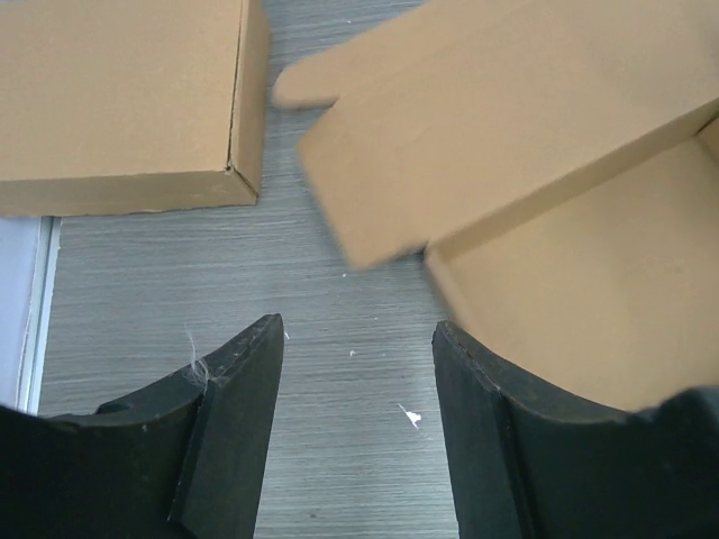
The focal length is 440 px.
finger-to-cardboard located at (133, 98) gap (cm)	32.5
finger-to-box located at (522, 145) gap (cm)	24.3
